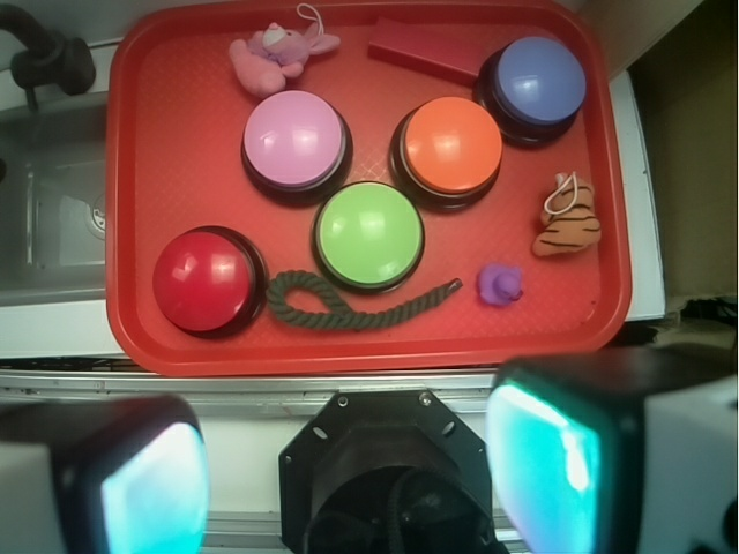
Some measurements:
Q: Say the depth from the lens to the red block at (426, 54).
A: 29.1 cm.
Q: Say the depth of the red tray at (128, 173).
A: 29.2 cm.
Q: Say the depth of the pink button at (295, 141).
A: 26.7 cm.
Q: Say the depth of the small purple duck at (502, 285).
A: 28.8 cm.
